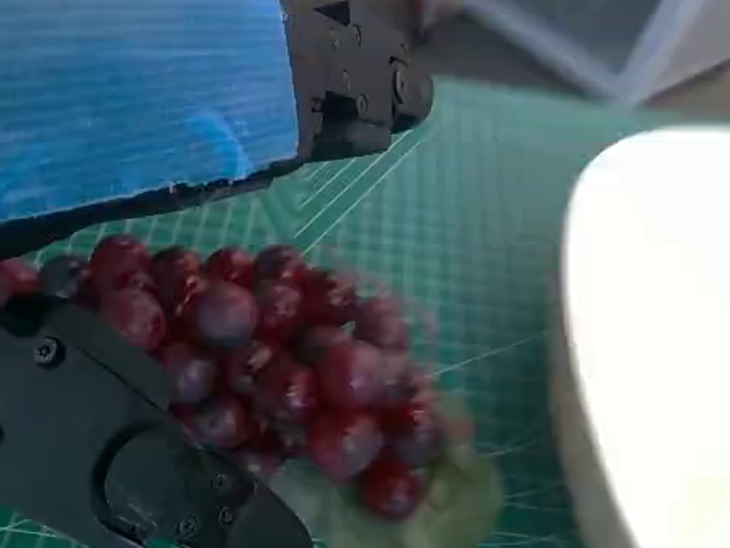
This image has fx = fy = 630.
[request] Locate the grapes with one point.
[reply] (281, 360)
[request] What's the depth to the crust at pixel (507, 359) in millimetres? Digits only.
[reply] can't see any crust
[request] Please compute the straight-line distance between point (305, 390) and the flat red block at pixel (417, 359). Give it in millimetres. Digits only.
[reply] not in view
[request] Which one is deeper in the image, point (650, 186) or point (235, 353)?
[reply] point (650, 186)
